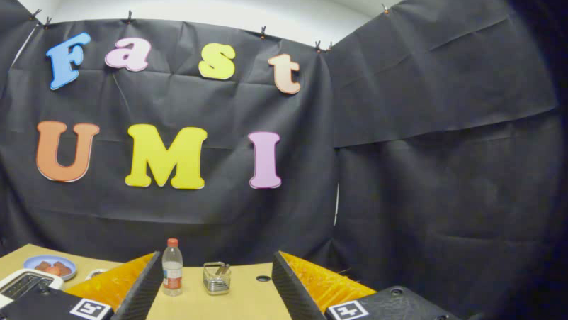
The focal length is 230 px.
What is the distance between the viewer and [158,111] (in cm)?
88.8

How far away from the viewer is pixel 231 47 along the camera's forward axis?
1.086 metres

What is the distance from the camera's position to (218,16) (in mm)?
1062

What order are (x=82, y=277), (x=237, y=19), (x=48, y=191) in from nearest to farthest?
(x=82, y=277), (x=48, y=191), (x=237, y=19)

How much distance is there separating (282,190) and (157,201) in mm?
604

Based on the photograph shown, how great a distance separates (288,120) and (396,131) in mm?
549

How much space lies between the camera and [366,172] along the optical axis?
1.062 m

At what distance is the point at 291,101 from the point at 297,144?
26.7cm

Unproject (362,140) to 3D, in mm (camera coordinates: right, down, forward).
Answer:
(397, -108, 1093)

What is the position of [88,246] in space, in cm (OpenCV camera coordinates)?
(-80.0, 45.2, 63.9)

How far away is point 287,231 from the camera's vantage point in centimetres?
113.8

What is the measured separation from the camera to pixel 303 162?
119.2 centimetres

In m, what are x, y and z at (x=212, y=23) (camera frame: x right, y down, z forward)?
(-0.356, -0.901, 1.041)

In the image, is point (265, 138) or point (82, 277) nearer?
point (82, 277)

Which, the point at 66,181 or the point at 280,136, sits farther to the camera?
the point at 280,136

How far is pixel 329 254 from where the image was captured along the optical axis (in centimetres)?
117.0

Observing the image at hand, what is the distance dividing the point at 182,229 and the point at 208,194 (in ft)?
0.729

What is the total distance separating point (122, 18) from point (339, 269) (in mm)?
2013

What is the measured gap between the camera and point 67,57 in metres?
0.621

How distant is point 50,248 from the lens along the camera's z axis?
1.675ft

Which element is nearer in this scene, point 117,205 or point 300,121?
point 117,205

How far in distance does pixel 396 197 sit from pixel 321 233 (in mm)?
480

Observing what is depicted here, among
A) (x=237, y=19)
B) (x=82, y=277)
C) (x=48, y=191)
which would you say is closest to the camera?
(x=82, y=277)
